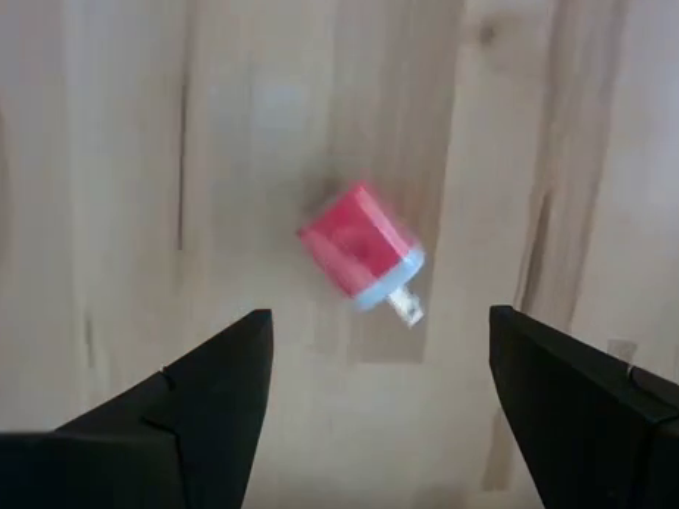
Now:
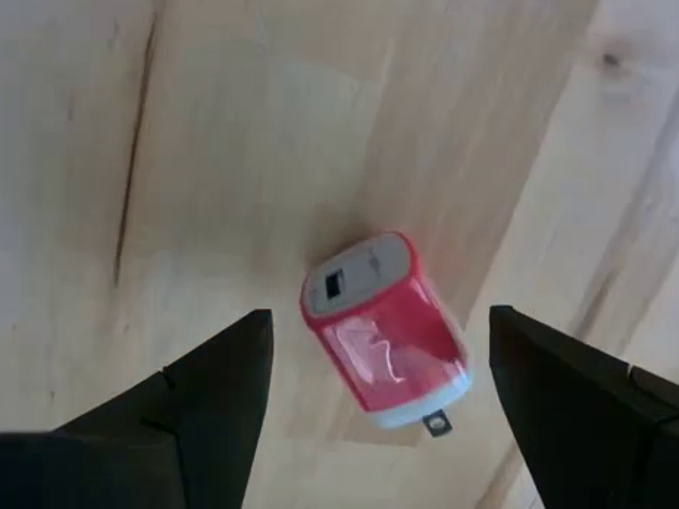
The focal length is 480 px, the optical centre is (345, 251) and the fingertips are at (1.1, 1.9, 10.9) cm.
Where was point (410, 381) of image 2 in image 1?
[371, 264]
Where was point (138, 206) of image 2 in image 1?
[189, 186]
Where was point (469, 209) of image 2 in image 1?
[414, 158]
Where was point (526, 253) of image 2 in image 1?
[469, 187]
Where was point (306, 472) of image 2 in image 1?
[336, 391]
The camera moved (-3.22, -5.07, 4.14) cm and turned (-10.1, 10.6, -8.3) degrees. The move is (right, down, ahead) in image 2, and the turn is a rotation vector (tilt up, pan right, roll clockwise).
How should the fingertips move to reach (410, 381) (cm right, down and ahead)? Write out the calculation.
Match in image 1: (371, 264)
Lens distortion: small
Corrected for the turn = (371, 264) rotated by (10.1, -10.6, 8.3) degrees = (286, 176)
Shift in y = 176 - 381 = -205 px
Pixels from centre = 176 - 251 = -75 px
Depth = (focal length * move down - pixels from centre * move ahead) / shift = (480 * (-5.07) - (-75) * 4.14) / (-205) = (-2433.6 - (-310.5)) / (-205) = -2123.1 / (-205) = 10.4 cm
Right of the camera = (x - centre x) * depth / focal length = (410 - 345) * 10.4 / 480 = 1.4 cm
Down from the camera = (y - centre y) * depth / focal length = (381 - 251) * 10.4 / 480 = 2.8 cm
Offset = (right, down, depth) - fingertips = (1.4, 2.8, 10.4) - (1.1, 1.9, 10.9) = (0.3, 0.9, -0.5) cm
Between the fingers? yes
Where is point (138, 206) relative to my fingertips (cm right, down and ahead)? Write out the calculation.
Match in image 1: (189, 186)
Lens distortion: small
Corrected for the turn = (189, 186) rotated by (10.1, -10.6, 8.3) degrees = (92, 55)
Shift in y = 55 - 206 = -151 px
Pixels from centre = 55 - 251 = -196 px
Depth = (focal length * move down - pixels from centre * move ahead) / shift = (480 * (-5.07) - (-196) * 4.14) / (-151) = (-2433.6 - (-811.44)) / (-151) = -1622.16 / (-151) = 10.7 cm
Right of the camera = (x - centre x) * depth / focal length = (138 - 345) * 10.7 / 480 = -4.6 cm
Down from the camera = (y - centre y) * depth / focal length = (206 - 251) * 10.7 / 480 = -1.0 cm
Offset = (right, down, depth) - fingertips = (-4.6, -1.0, 10.7) - (1.1, 1.9, 10.9) = (-5.7, -2.9, -0.2) cm
Between the fingers? no
